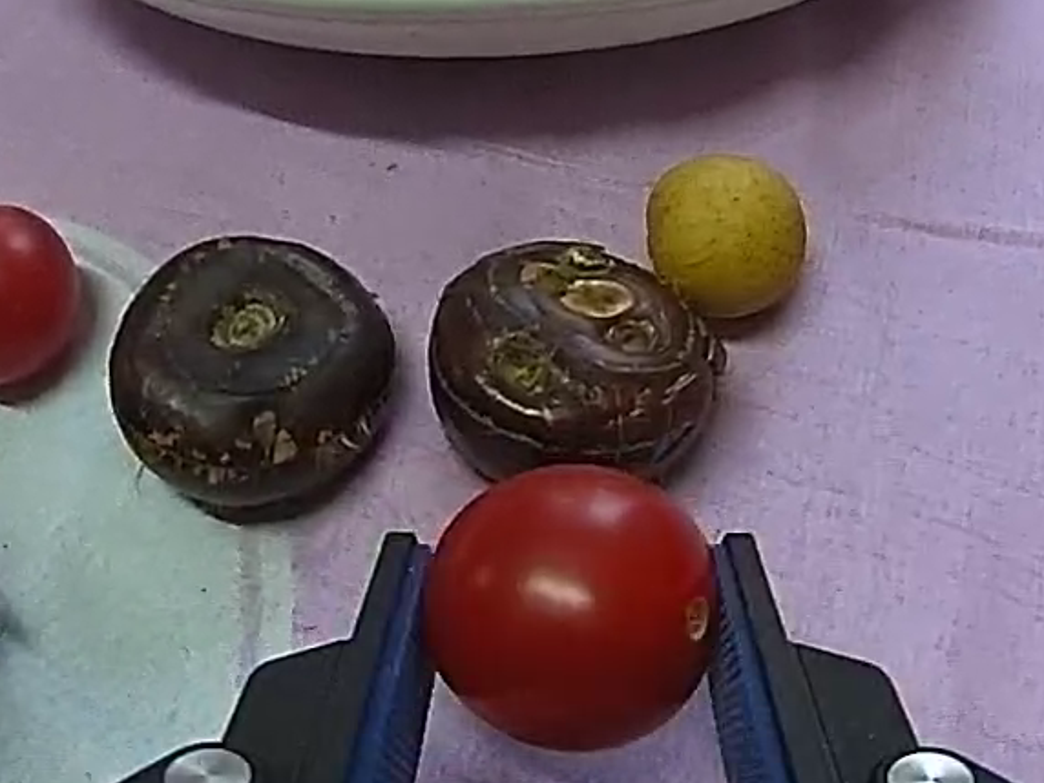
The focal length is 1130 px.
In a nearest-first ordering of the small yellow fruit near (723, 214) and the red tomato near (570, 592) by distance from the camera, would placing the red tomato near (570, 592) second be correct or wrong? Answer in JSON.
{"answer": "wrong"}
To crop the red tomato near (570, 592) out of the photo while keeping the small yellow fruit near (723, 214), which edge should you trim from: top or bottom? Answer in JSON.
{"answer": "bottom"}
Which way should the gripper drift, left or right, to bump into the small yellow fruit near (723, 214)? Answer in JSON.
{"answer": "right"}
